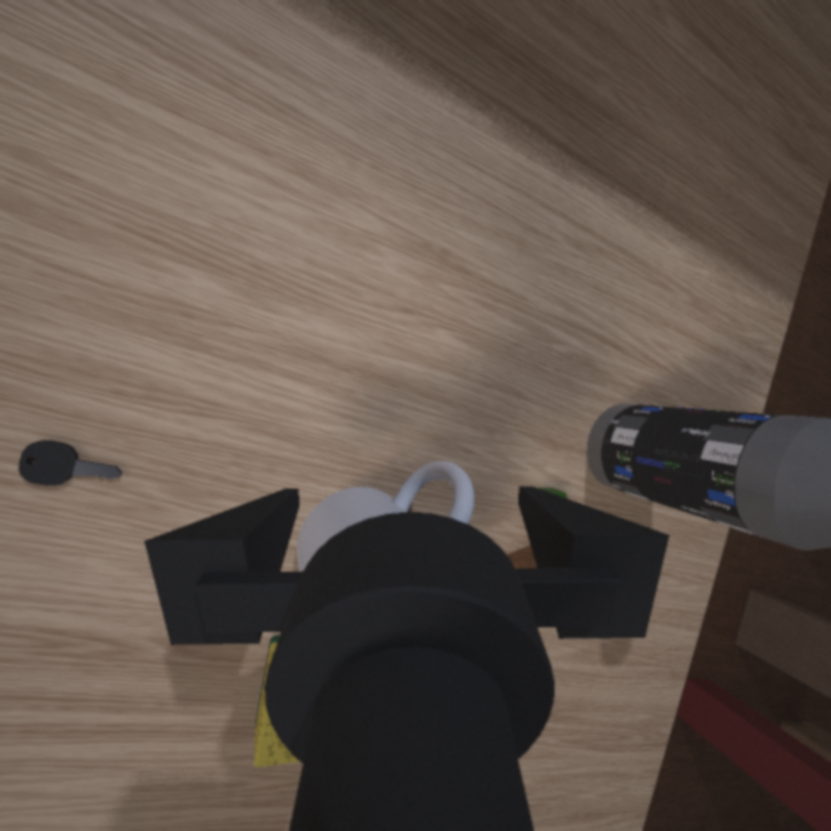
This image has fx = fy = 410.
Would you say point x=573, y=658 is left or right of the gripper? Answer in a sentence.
With the gripper as reference, point x=573, y=658 sits to the right.

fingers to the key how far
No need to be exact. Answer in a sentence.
The distance separating the key from the fingertips is 178 millimeters.

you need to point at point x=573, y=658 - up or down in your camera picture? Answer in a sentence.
In image space, the end effector points at point x=573, y=658 after moving down.

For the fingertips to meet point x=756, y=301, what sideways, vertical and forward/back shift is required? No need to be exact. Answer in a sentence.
To bring the fingertips to point x=756, y=301, the gripper must move 314 millimeters to the right, 66 millimeters up and 222 millimeters forward.

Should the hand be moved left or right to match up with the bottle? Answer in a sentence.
To reach the bottle, the hand has to go right.

